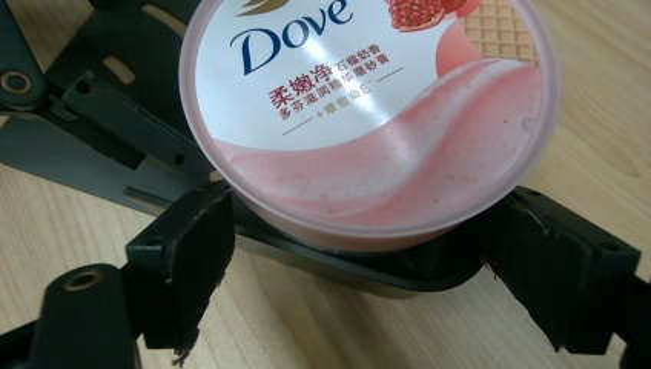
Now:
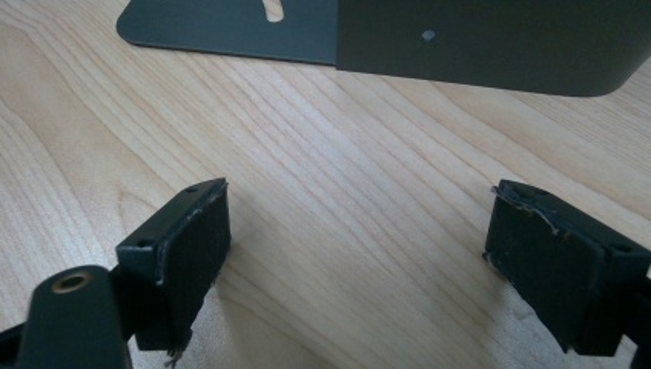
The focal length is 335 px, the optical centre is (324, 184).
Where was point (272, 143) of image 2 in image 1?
hidden
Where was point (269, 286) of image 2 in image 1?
out of view
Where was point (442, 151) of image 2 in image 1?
[229, 339]
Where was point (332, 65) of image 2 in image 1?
hidden
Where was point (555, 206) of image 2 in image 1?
on the gripper
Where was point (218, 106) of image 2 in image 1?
[56, 251]
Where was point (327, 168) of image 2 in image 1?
hidden
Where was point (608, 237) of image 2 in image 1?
on the gripper
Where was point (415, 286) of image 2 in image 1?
out of view
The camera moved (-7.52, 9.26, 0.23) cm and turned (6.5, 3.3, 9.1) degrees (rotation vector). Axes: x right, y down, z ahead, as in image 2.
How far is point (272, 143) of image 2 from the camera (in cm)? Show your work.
Match in image 1: hidden, so can't triangulate
Depth ≈ 12.0 cm
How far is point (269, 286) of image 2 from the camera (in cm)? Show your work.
Match in image 1: out of view, so can't triangulate
Depth ≈ 9.7 cm
